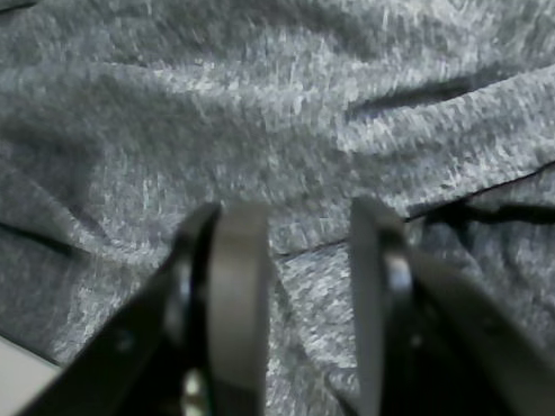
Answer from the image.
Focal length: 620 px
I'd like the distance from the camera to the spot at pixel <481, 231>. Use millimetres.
211 mm
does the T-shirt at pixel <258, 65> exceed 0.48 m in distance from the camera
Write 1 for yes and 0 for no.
0
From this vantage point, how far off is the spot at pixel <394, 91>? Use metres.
0.201 m
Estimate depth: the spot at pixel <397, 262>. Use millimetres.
92 mm
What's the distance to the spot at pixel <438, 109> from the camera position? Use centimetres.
19.8 cm
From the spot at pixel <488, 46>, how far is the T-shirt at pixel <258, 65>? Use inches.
3.1 in
